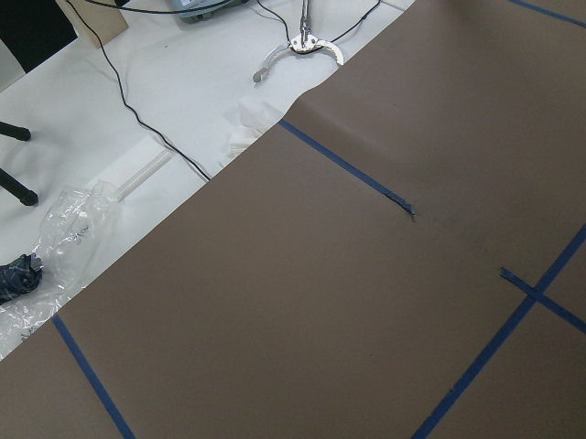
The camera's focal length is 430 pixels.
- Distance between point (44, 328) and point (36, 63) please
(Unit: meters)
= 0.77
- How much extra depth does point (199, 75) have over point (164, 275)? (Unit: meters)
= 0.35
- Distance of point (307, 395) relative to point (199, 75)? (Unit: meters)
= 0.70
- is point (307, 395) closer than 0.2 m to the camera
True or false?
= false
- Using depth, how far is point (291, 363) from point (92, 335)? (Unit: meters)
= 0.25
- Depth of point (44, 328) minus depth of point (291, 363)? (Unit: meters)
= 0.08
